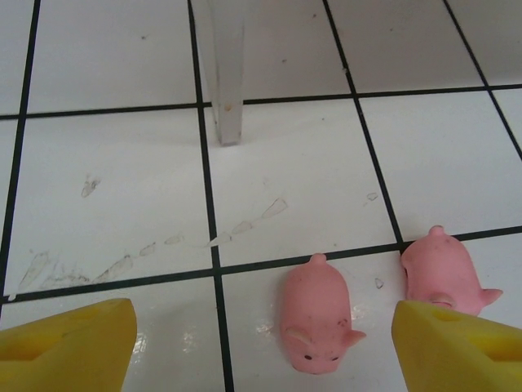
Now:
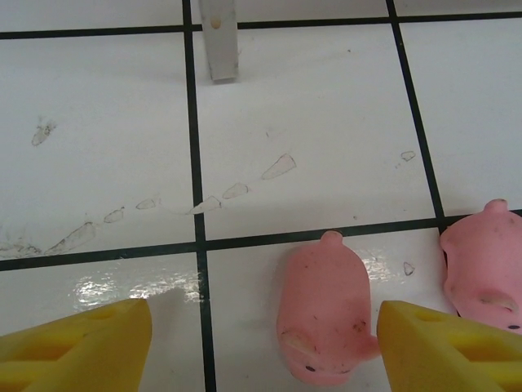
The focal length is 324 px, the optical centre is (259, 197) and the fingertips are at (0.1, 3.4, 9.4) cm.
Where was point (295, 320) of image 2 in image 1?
[294, 319]
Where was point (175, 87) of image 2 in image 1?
[192, 150]
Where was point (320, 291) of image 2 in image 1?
[312, 297]
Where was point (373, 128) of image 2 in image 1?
[345, 177]
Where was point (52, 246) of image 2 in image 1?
[98, 275]
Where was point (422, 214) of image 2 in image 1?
[386, 240]
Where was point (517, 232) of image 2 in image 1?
[451, 248]
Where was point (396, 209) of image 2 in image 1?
[366, 237]
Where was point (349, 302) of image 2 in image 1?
[334, 305]
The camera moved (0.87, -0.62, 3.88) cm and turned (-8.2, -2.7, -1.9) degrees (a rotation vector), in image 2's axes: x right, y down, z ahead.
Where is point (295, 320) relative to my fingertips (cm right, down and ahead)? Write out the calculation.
In image 1: (294, 319)
Lens distortion: small
Corrected for the turn = (294, 319) rotated by (8.2, 2.7, 1.9) degrees = (305, 270)
Parallax in y = 270 - 320 = -50 px
Pixels from centre = 270 - 197 = 73 px
Depth = (focal length * move down - pixels from centre * move ahead) / parallax = (324 * (-0.62) - 73 * 3.88) / (-50) = (-200.88 - 283.24) / (-50) = -484.12 / (-50) = 9.7 cm
Right of the camera = (x - centre x) * depth / focal length = (295 - 259) * 9.7 / 324 = 1.1 cm
Down from the camera = (y - centre y) * depth / focal length = (320 - 197) * 9.7 / 324 = 3.7 cm
From the fingertips = (right, down, depth) - fingertips = (1.1, 3.7, 9.7) - (0.1, 3.4, 9.4) = (1.0, 0.3, 0.3) cm
If I closed now, would that point be between the fingertips? yes
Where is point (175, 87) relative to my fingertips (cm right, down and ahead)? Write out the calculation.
In image 1: (192, 150)
Lens distortion: small
Corrected for the turn = (192, 150) rotated by (8.2, 2.7, 1.9) degrees = (208, 100)
Parallax in x = 208 - 175 = 33 px
Pixels from centre = 208 - 259 = -51 px
Depth = (focal length * move right - pixels from centre * move ahead) / parallax = (324 * 0.87 - (-51) * 3.88) / 33 = (281.88 - (-197.88)) / 33 = 479.76 / 33 = 14.5 cm
Right of the camera = (x - centre x) * depth / focal length = (175 - 259) * 14.5 / 324 = -3.8 cm
Down from the camera = (y - centre y) * depth / focal length = (87 - 197) * 14.5 / 324 = -4.9 cm
From the fingertips = (right, down, depth) - fingertips = (-3.8, -4.9, 14.5) - (0.1, 3.4, 9.4) = (-3.9, -8.3, 5.1) cm
If I closed now, would that point be between the fingertips? no
